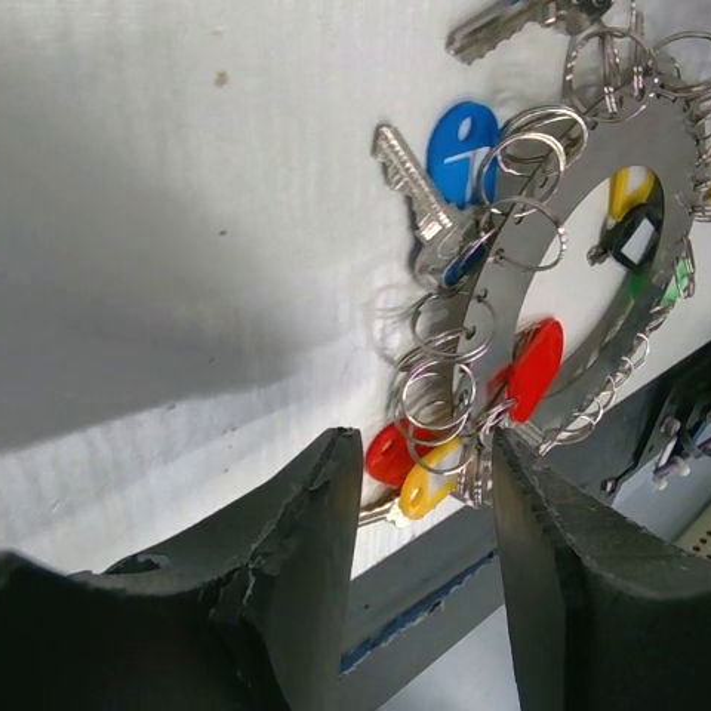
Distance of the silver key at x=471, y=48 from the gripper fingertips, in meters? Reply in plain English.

The silver key at x=471, y=48 lies roughly 0.089 m from the fingertips.

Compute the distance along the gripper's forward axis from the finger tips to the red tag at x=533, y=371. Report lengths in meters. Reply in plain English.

The red tag at x=533, y=371 lies ahead of the gripper tips, along the gripper axis, by 0.061 m.

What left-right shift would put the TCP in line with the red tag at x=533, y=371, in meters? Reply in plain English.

The lateral move that lines the hand up with the red tag at x=533, y=371 is 0.037 m right.

